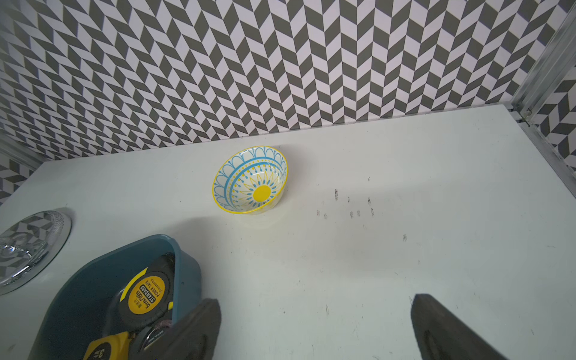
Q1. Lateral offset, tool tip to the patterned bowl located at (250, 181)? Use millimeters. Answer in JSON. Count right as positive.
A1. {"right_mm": -92}

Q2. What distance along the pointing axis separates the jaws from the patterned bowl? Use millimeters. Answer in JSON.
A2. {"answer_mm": 266}

